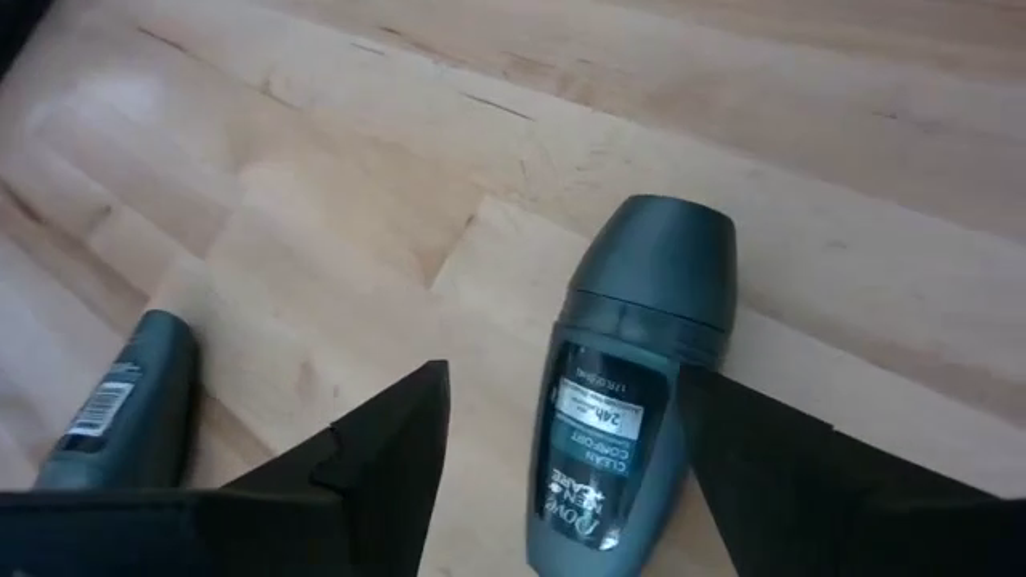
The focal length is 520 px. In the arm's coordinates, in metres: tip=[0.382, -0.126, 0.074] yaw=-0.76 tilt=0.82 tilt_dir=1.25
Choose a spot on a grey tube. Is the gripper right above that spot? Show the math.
Grey tube: at (629, 385)
Going straight down, the gripper lands at: (593, 399)
Gap right in the picture ~ 0.009 m
Gap up in the picture ~ 0.002 m
Picture right, in the arm's axes = (cos(yaw), sin(yaw)) = (cos(-0.76), sin(-0.76)) = (0.725, -0.689)
Picture up, in the arm's axes = (-sin(yaw), cos(yaw)) = (0.689, 0.725)
Move = gap right * picture right + gap up * picture up = 0.009 * (0.725, -0.689) + 0.002 * (0.689, 0.725) = (0.008, -0.005) m
Target = tip + move = (0.382, -0.126) + (0.008, -0.005) = (0.390, -0.131) m
Length of the move = sqrt(0.008**2 + (-0.005)**2) = 0.009 m
Lined up (within 0.02 m)? 0.009 < 0.02, so yes
